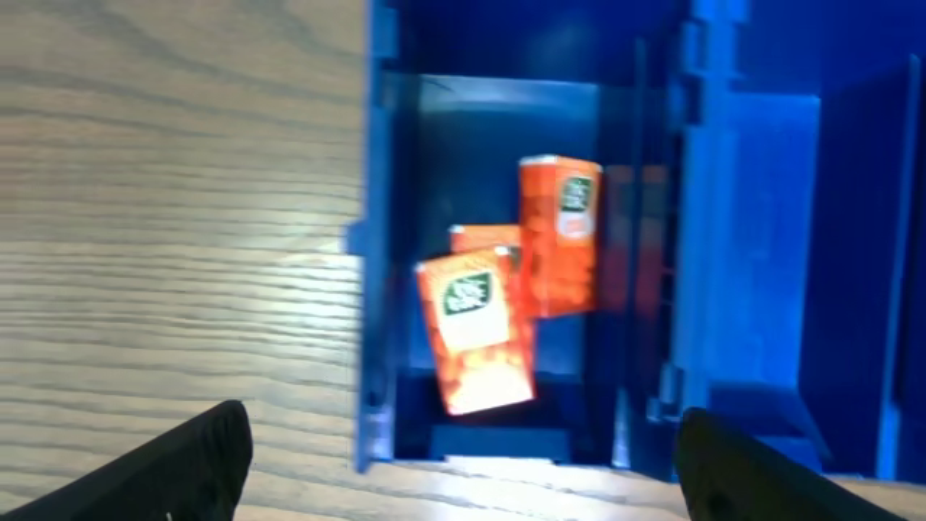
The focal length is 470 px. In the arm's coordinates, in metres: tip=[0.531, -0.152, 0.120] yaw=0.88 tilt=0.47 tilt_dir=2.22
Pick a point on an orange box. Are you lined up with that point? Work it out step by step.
Orange box: pixel (473, 317)
Where the gripper would land: (442, 351)
Gap right in the image ≈ 0.012 m
Gap up in the image ≈ 0.014 m
Image right, in the arm's axes = (cos(yaw), sin(yaw)) = (cos(0.88), sin(0.88)) = (0.637, 0.771)
Image up, in the arm's axes = (-sin(yaw), cos(yaw)) = (-0.771, 0.637)
Move = gap right * image right + gap up * image up = 0.012 * (0.637, 0.771) + 0.014 * (-0.771, 0.637) = (-0.003, 0.018) m
Target = tip + move = (0.531, -0.152) + (-0.003, 0.018) = (0.528, -0.134) m
Length of the move = sqrt((-0.003)^2 + 0.018^2) = 0.018 m
Lined up (within 0.02 m)? 0.018 < 0.02, so yes
